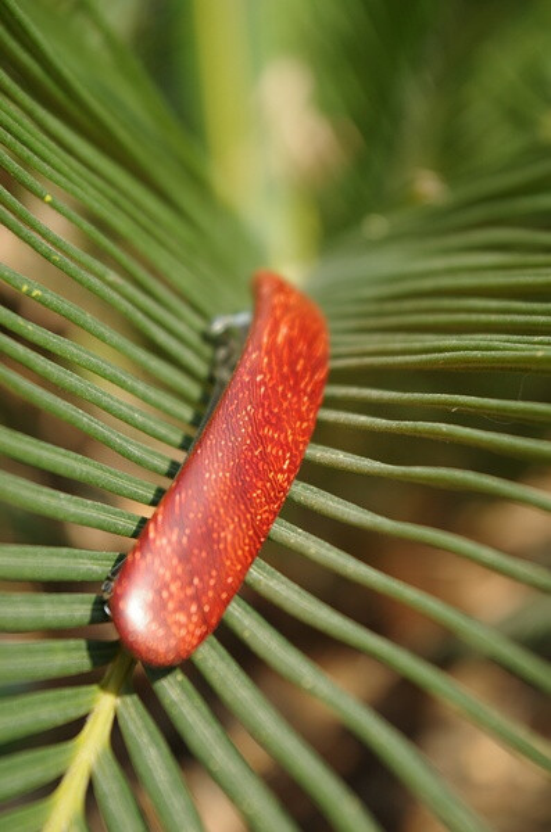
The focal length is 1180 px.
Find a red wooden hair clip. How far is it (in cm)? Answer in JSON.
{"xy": [225, 483], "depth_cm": 22.4}
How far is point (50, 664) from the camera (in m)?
0.214
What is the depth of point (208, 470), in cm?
22.4
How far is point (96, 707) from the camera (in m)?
0.220
